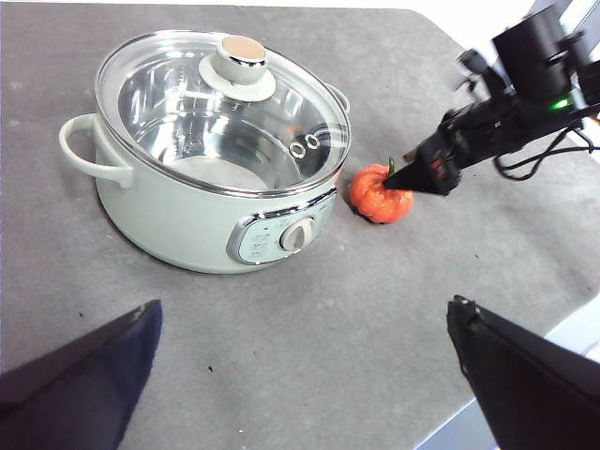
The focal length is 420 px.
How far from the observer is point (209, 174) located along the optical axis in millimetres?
519

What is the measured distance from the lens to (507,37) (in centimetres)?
38.3

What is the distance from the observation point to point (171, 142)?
497 mm

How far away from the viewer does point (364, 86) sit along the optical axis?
2.619 ft

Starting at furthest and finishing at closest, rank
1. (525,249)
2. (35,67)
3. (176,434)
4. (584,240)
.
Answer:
(584,240)
(525,249)
(35,67)
(176,434)

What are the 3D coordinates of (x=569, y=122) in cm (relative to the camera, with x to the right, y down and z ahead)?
(24.5, -9.7, 40.0)

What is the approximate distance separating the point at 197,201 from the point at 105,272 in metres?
0.142

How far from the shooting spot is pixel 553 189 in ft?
2.485

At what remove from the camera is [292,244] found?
1.349 ft

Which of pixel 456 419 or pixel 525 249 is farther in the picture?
pixel 525 249

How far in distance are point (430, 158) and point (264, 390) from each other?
297 millimetres

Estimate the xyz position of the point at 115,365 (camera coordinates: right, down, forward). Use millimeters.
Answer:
(-46, 33, 102)

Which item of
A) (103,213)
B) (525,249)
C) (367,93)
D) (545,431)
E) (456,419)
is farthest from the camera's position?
(367,93)

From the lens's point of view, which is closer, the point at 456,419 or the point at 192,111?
the point at 456,419

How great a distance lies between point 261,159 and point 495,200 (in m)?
0.394

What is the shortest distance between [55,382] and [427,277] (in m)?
0.494

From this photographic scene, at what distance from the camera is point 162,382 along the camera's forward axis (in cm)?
36.5

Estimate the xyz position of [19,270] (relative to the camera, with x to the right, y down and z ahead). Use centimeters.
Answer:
(-26.1, 4.1, 38.8)

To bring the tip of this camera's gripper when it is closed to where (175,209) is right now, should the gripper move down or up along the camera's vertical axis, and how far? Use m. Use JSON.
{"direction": "up", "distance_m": 0.040}

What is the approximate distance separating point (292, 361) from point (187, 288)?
126mm

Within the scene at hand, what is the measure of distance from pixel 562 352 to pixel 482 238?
557 millimetres

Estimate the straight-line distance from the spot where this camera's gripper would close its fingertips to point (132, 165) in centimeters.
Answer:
26.5

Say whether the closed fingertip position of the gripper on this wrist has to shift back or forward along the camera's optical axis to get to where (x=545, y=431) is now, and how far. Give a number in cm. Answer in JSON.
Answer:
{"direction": "back", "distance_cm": 4.3}

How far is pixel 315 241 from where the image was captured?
1.698 feet

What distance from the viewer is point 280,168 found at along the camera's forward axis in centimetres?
52.0

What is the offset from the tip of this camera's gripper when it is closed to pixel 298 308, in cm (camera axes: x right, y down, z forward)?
(-0.9, 6.2, 31.7)
